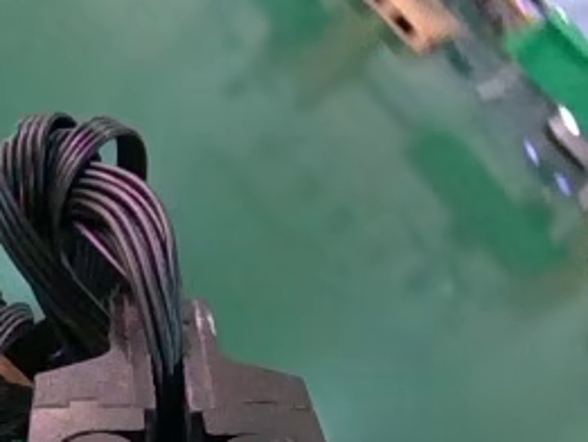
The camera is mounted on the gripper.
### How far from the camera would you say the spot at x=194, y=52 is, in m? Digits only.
4.222

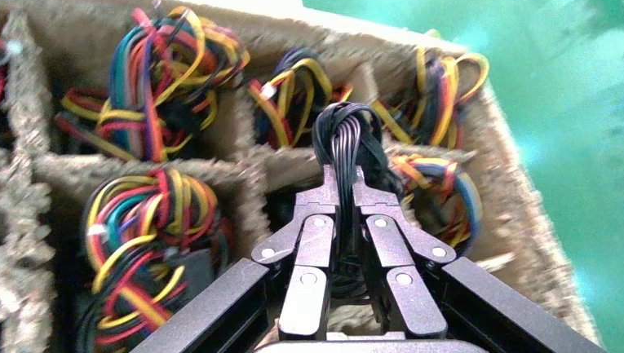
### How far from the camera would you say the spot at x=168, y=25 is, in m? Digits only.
0.155

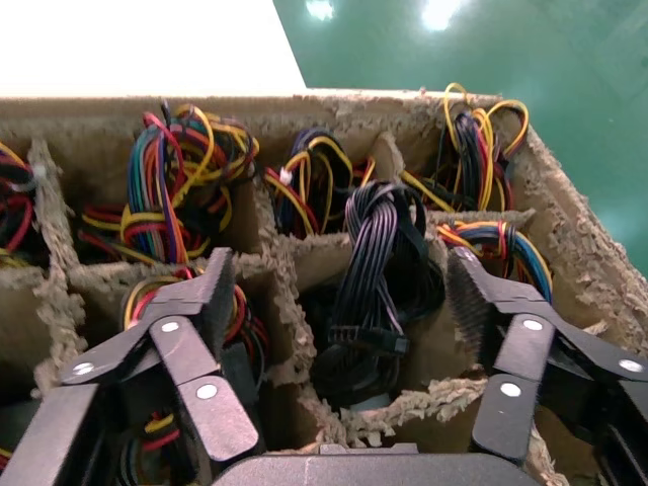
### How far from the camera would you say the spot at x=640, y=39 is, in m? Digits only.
3.286

